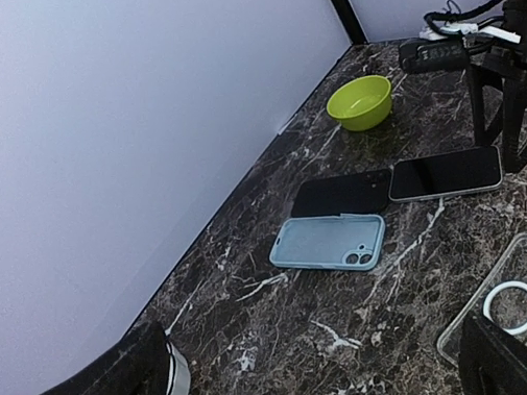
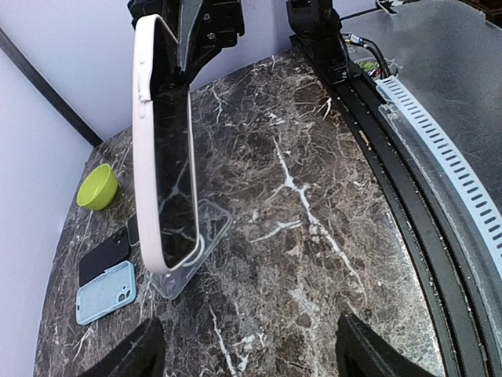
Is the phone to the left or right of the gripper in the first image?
right
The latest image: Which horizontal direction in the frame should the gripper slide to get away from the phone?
right
